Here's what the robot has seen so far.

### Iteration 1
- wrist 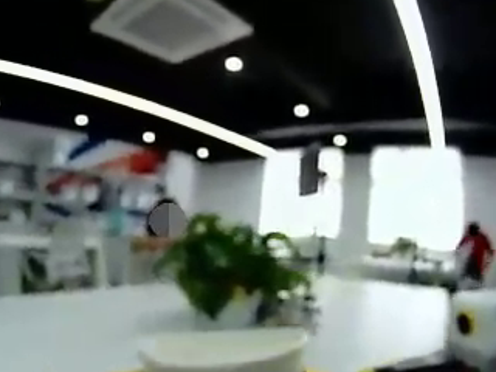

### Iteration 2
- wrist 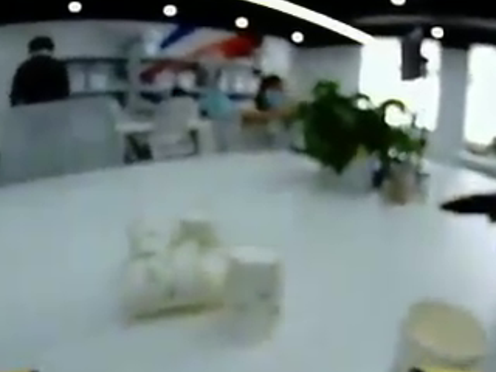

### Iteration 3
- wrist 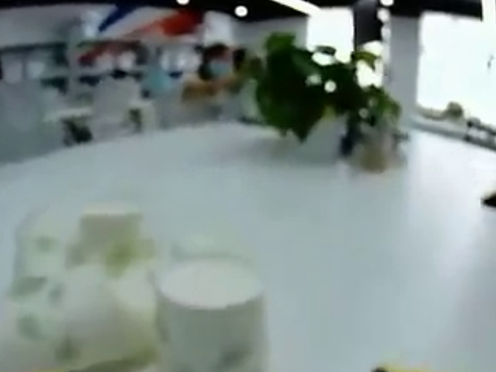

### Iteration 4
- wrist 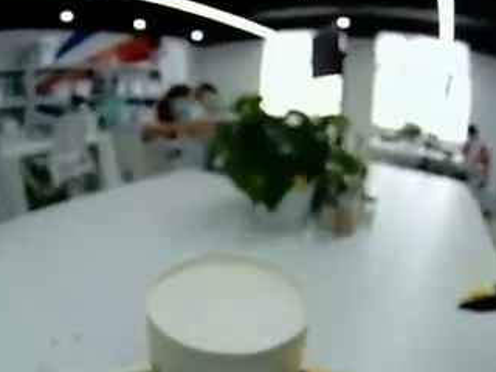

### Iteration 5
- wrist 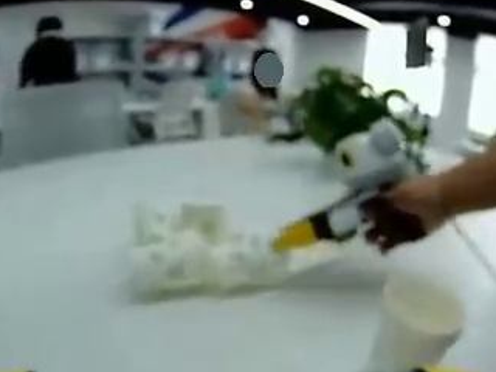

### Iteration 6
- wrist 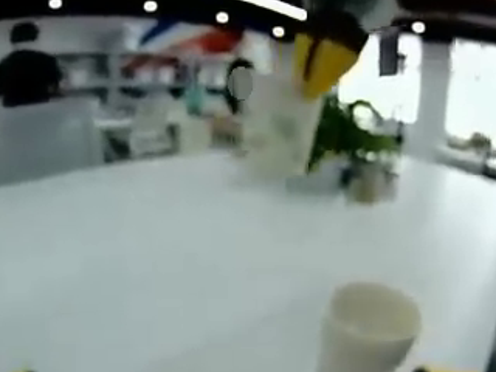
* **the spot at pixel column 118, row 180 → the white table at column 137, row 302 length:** 0.64 meters
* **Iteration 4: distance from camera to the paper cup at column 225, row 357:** 0.07 meters
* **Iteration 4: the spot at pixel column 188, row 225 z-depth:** 0.78 meters
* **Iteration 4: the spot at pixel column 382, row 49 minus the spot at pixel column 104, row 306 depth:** 4.48 meters
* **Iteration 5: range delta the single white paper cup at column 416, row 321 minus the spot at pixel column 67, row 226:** -0.30 meters
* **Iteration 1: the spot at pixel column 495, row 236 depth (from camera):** 4.00 meters
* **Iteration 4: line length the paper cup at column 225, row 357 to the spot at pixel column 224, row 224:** 0.73 meters
